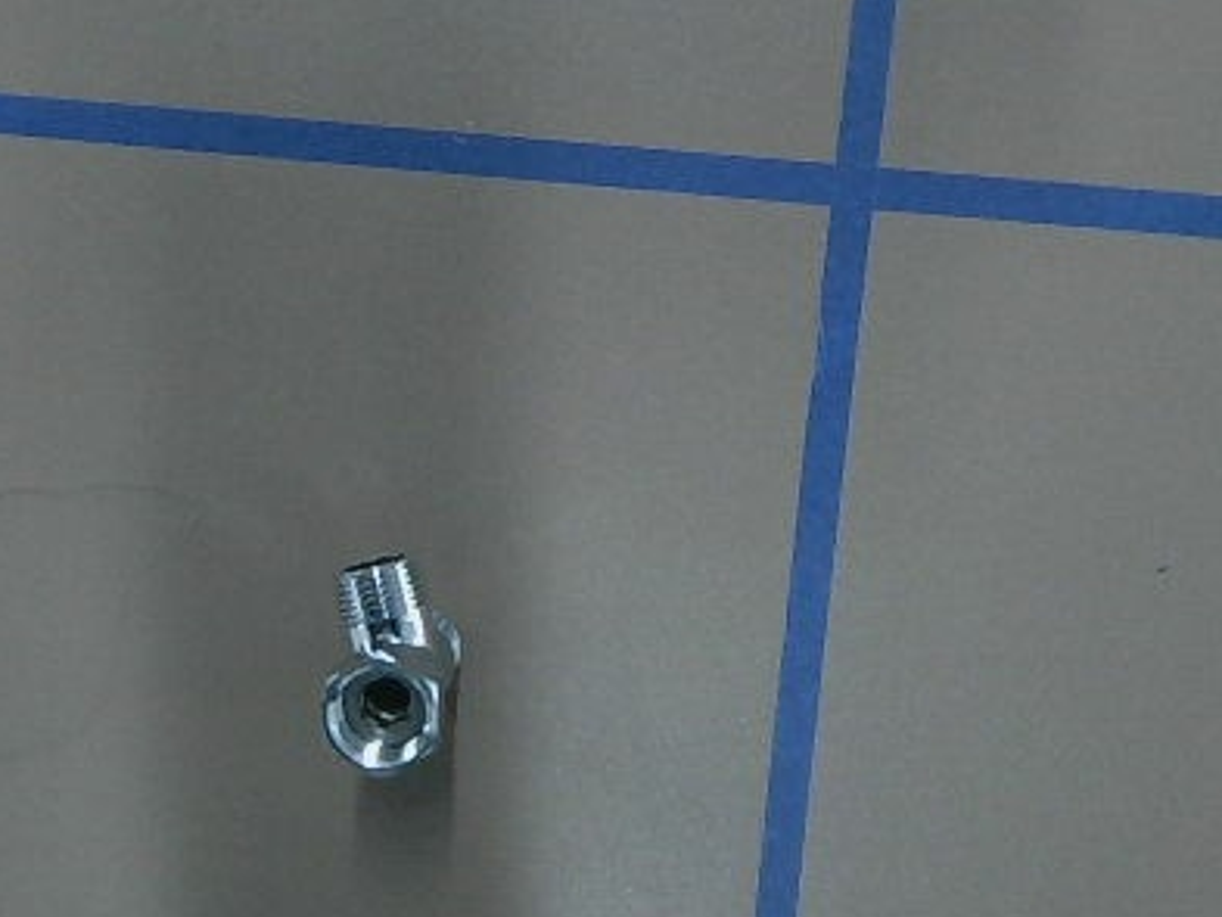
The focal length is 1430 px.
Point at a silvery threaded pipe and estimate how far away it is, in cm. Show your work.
Position in the image: (390, 704)
Opposite edges: (378, 776), (407, 563)
Size in the image = sqrt((407 - 378)^2 + (776 - 563)^2) = 215 px
Real size: about 4.7 cm
Depth = focal length * real size / size in the image = 1430 * 4.7 / 215 = 31.3 cm
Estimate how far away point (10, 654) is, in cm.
36.4
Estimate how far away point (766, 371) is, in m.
0.346
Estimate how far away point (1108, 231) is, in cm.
33.8
